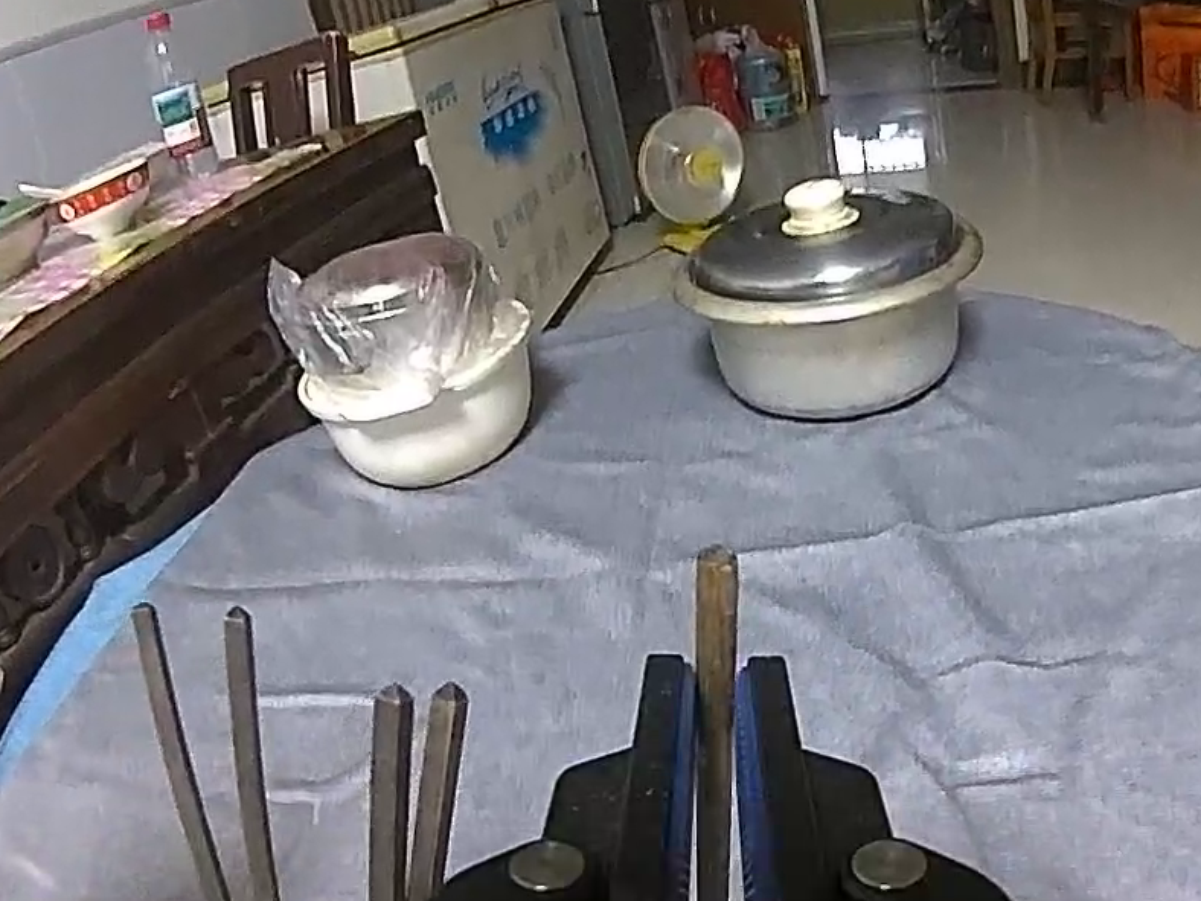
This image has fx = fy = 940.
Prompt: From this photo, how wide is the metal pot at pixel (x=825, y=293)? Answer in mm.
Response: 195

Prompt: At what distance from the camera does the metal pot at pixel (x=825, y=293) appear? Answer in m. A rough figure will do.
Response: 0.59

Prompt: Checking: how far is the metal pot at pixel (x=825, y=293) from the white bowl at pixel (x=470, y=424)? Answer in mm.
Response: 262

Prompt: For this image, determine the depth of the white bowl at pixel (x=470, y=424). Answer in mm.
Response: 647

